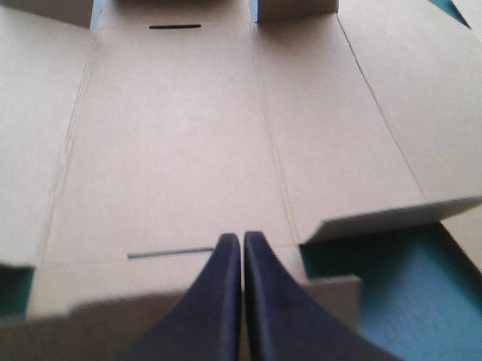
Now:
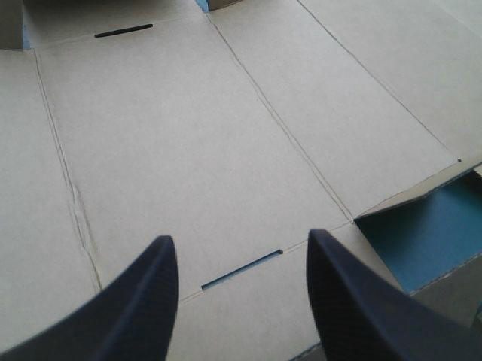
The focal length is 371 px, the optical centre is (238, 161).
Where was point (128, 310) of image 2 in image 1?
on the gripper
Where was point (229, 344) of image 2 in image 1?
out of view
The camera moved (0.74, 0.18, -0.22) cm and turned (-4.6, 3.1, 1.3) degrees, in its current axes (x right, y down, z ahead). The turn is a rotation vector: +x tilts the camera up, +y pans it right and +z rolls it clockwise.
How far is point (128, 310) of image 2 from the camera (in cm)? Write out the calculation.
In image 1: it moves with the camera, so can't triangulate
Estimated depth ≈ 7.6 cm
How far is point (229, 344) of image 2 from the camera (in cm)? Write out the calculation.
In image 1: out of view, so can't triangulate
Estimated depth ≈ 22.4 cm
